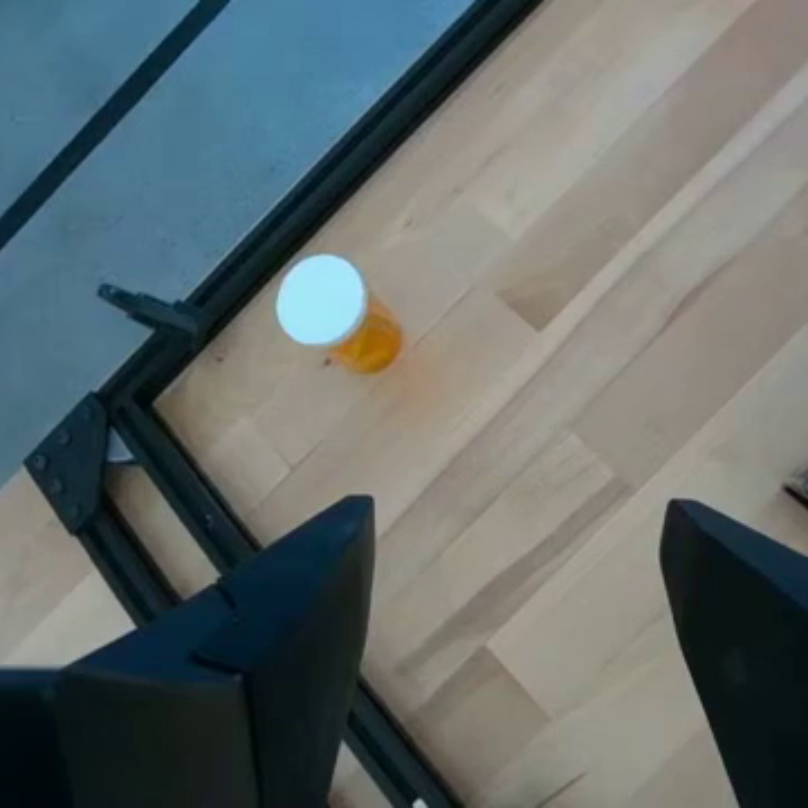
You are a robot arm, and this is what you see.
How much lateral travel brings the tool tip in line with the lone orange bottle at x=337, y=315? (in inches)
Approximately 2.6 inches left.
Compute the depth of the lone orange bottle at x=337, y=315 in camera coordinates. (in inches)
I'd say 13.6 inches.
